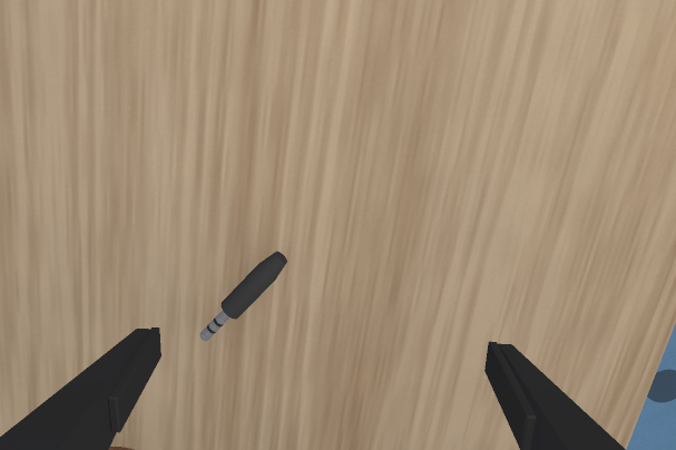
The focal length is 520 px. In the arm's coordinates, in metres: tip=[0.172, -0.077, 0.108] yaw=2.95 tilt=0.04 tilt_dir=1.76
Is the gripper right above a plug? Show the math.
Plug: at (246, 292)
Where the gripper would land: (323, 315)
Offset right in the picture ≈ -0.024 m
Offset up in the picture ≈ 0.012 m
Picture right, in the arm's axes = (cos(yaw), sin(yaw)) = (cos(2.95), sin(2.95)) = (-0.982, 0.190)
Picture up, in the arm's axes = (-sin(yaw), cos(yaw)) = (-0.190, -0.982)
Move = offset right × picture right + offset up × picture up = -0.024 × (-0.982, 0.190) + 0.012 × (-0.190, -0.982) = (0.021, -0.016) m
Target = tip + move = (0.172, -0.077) + (0.021, -0.016) = (0.193, -0.093) m
Length of the move = √(0.021² + (-0.016)²) = 0.026 m
Lined up (within 0.02 m)? 0.026 ≥ 0.02, so no
